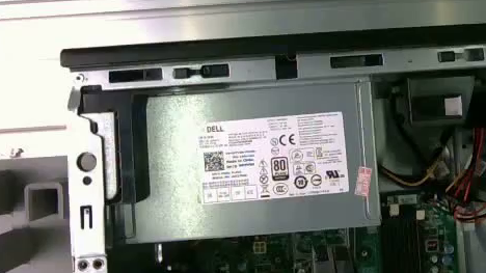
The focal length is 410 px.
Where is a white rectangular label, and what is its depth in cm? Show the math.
Location: (277, 157)
Edges: (200, 164), (345, 151)
Span in pixels = √((345 - 200)² + (164 - 151)²) = 146 px
Real span ≈ 7.6 cm
Depth = focal length × real span / span in pixels = 410 × 7.6 / 146 = 21.3 cm
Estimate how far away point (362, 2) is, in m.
0.377
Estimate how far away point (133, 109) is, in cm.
20.7
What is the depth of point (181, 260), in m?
0.306
